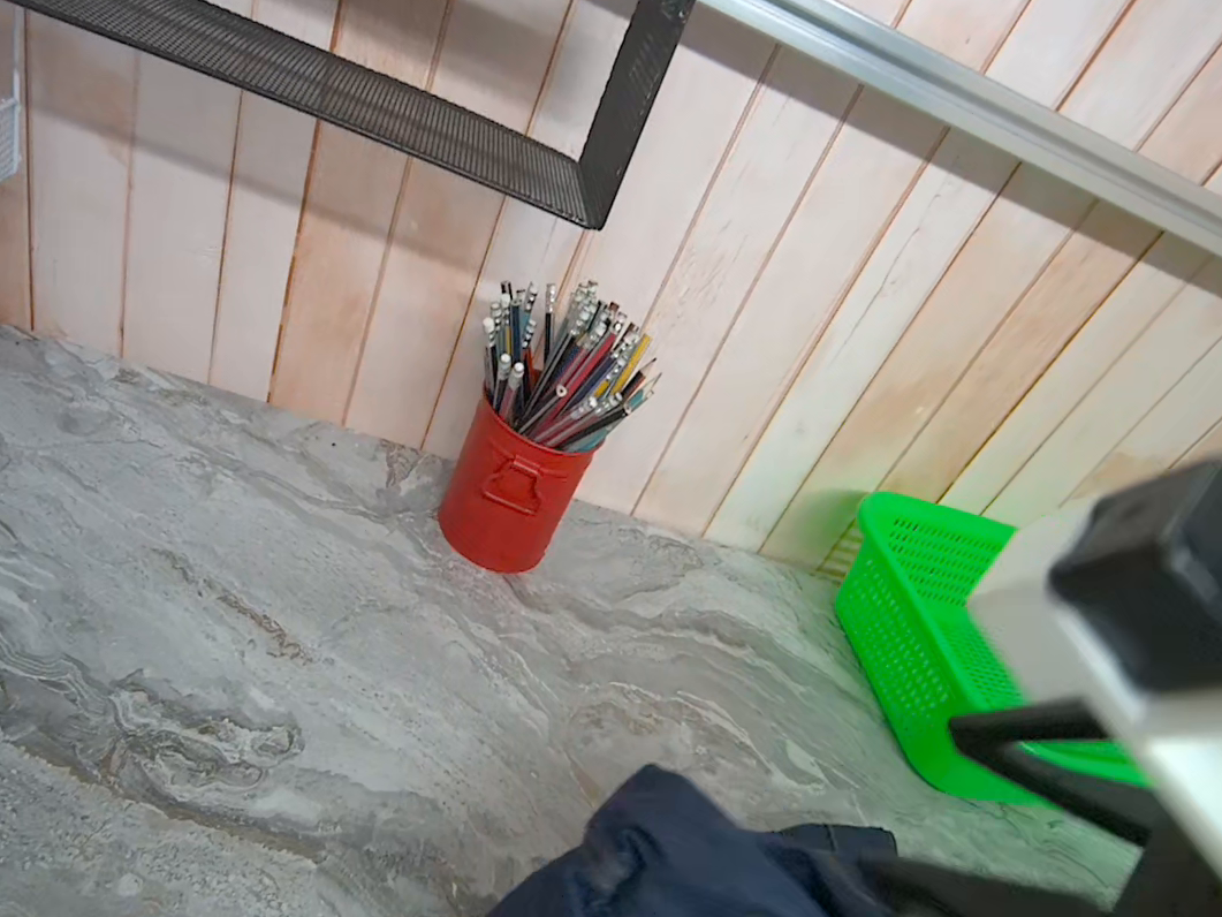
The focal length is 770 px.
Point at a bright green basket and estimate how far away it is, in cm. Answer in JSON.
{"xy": [928, 551], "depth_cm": 72.2}
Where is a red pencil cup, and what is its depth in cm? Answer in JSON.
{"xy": [514, 484], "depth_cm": 54.4}
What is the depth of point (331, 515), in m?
0.575
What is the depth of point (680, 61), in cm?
52.3
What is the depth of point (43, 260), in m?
0.588
